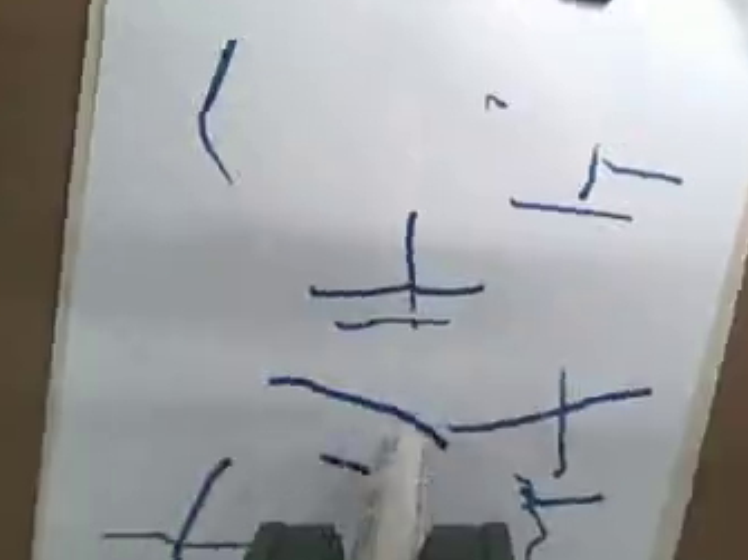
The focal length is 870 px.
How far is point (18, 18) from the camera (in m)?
0.268
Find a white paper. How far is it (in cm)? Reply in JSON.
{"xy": [391, 90], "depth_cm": 27.4}
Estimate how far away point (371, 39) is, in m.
0.270
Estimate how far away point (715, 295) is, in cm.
29.2
